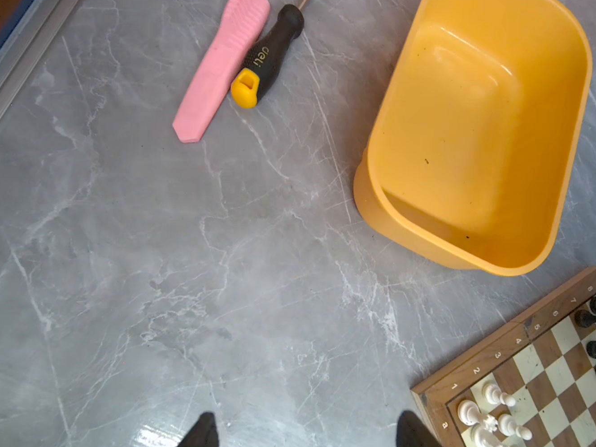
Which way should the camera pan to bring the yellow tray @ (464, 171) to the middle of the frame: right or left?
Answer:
right
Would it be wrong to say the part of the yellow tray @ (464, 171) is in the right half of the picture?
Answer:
no
